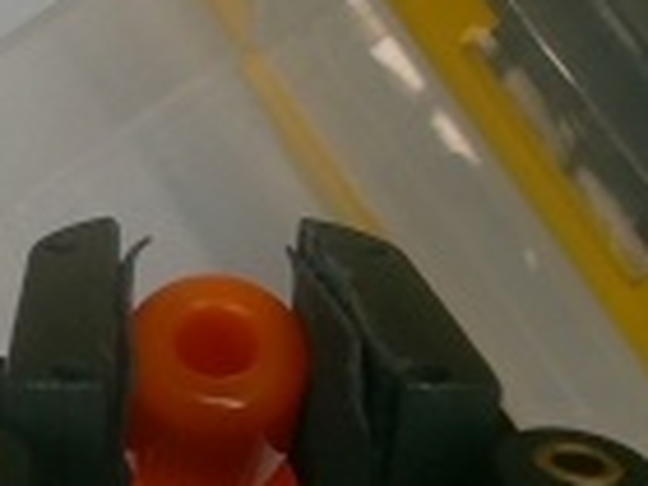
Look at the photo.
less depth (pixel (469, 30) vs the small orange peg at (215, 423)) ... The small orange peg at (215, 423)
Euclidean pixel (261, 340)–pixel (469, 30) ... 15.6 centimeters
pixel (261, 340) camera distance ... 9.8 centimeters
